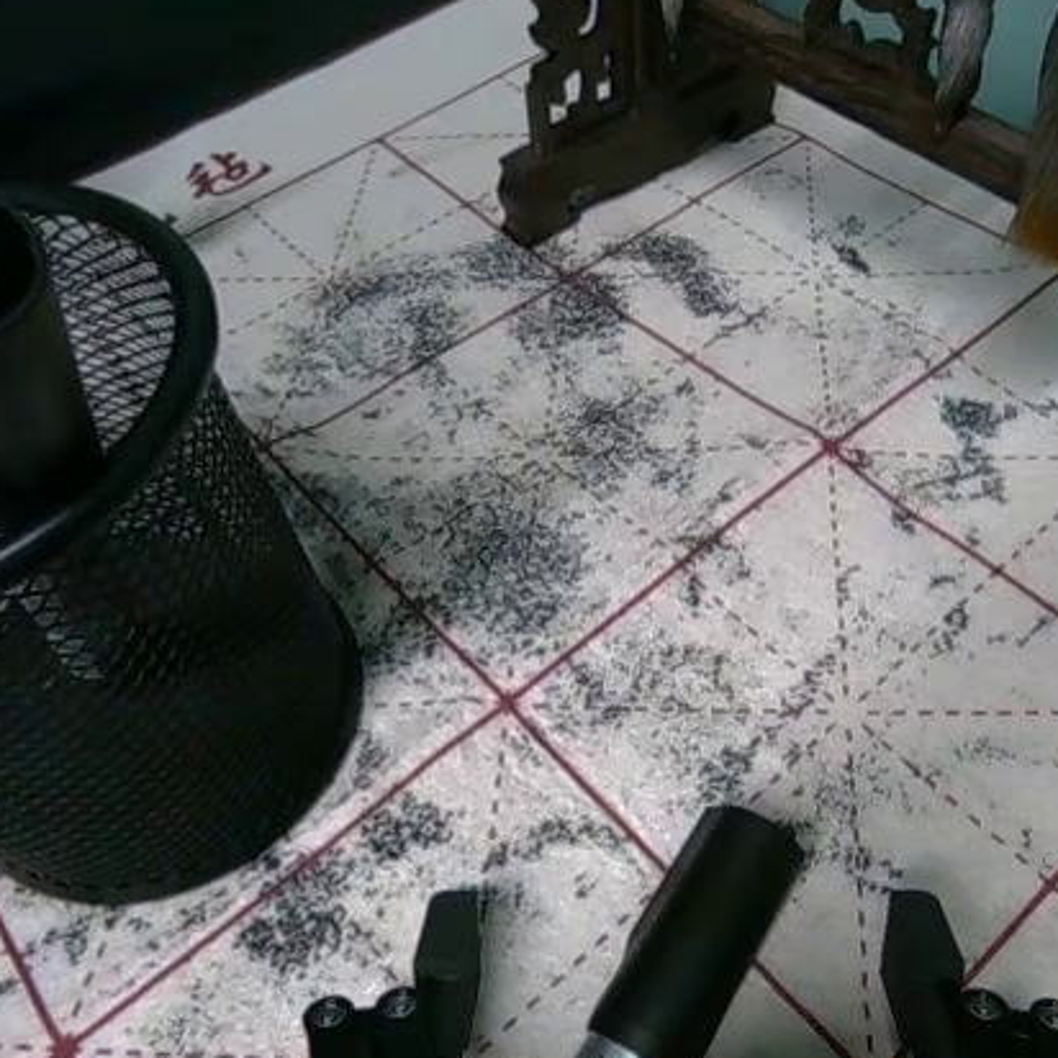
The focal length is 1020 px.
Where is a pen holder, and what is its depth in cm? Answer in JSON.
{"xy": [91, 653], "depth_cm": 14.5}
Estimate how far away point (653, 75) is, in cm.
28.9
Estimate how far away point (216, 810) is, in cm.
18.3
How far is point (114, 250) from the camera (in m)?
0.167
